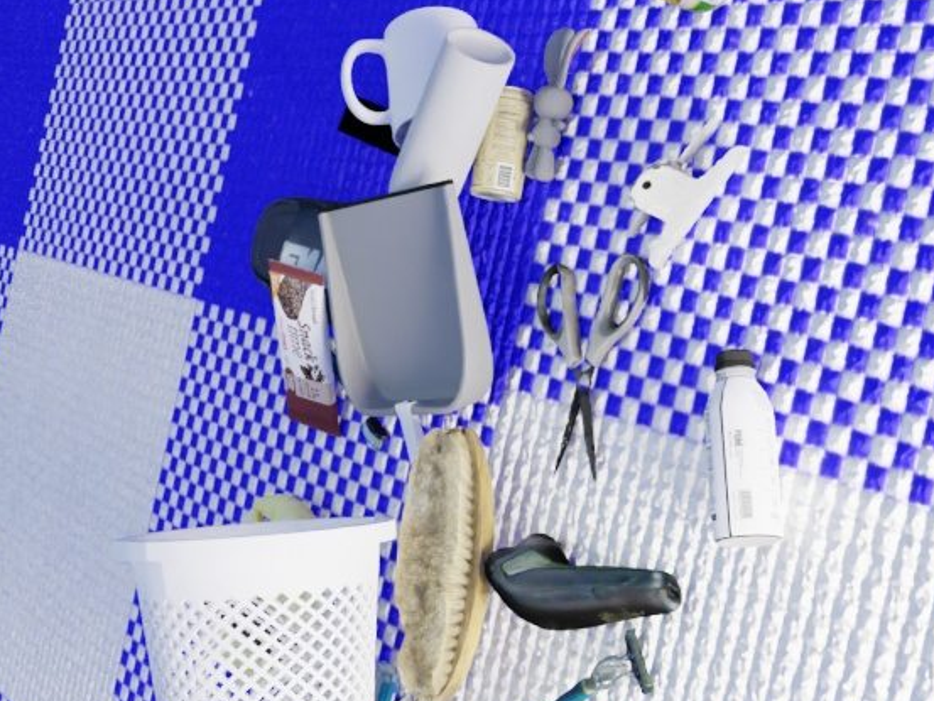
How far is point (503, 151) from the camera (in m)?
1.131
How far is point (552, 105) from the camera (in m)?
1.103
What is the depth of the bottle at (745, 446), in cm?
92.0
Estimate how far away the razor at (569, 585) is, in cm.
101.0
